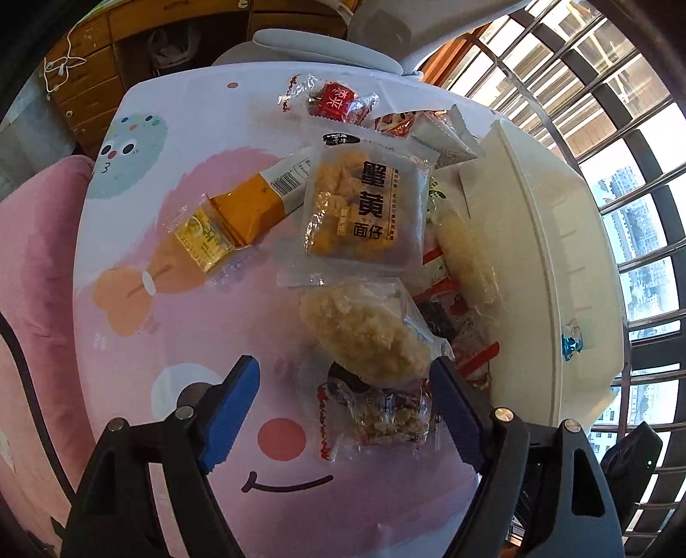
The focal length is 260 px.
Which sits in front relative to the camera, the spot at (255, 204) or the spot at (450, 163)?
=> the spot at (255, 204)
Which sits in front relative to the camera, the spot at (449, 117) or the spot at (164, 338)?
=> the spot at (164, 338)
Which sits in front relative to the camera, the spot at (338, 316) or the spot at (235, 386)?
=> the spot at (235, 386)
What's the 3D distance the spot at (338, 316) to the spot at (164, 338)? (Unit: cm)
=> 12.6 centimeters
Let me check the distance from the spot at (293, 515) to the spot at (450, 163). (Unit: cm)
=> 32.7 centimeters
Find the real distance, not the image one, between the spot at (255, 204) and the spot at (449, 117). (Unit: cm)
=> 19.9 centimeters
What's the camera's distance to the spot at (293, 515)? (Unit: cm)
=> 14.8 centimeters
